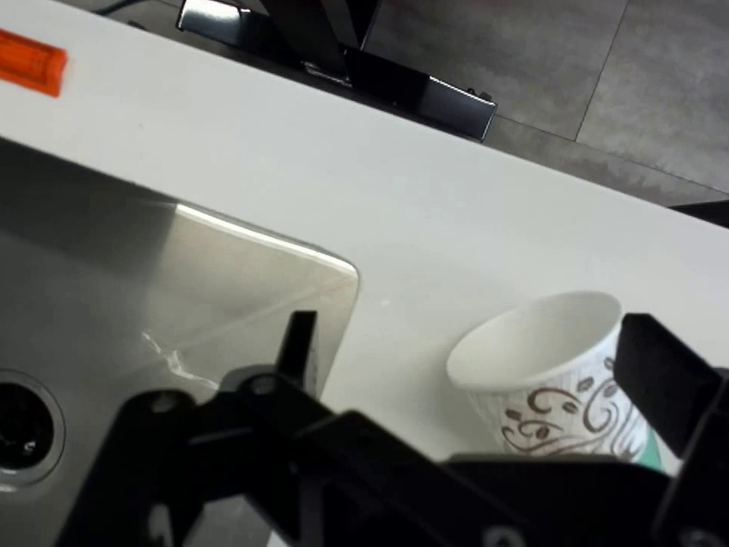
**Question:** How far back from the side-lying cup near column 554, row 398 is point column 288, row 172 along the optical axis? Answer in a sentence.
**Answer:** Taking the side-lying cup near column 554, row 398 as the reference, point column 288, row 172 is farther away by 95 mm.

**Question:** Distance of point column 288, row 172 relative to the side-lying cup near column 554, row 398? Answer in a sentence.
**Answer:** The distance of the side-lying cup near column 554, row 398 from point column 288, row 172 is about 189 mm.

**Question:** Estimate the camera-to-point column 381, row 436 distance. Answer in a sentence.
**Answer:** The estimated depth of point column 381, row 436 from the camera is 93 mm.

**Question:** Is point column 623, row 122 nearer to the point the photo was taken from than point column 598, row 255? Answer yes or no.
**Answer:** no

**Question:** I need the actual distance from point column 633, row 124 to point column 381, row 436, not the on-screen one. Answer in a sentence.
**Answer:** A straight line from point column 633, row 124 to point column 381, row 436 would be 1278 mm long.

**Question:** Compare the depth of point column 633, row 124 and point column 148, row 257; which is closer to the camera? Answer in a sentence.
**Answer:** Of point column 148, row 257 and point column 633, row 124, the one nearer the lens is point column 148, row 257.

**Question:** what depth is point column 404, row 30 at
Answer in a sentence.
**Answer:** The depth of point column 404, row 30 is 1202 mm.

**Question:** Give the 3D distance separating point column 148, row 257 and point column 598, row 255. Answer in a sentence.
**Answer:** The direct distance between point column 148, row 257 and point column 598, row 255 works out to 268 mm.

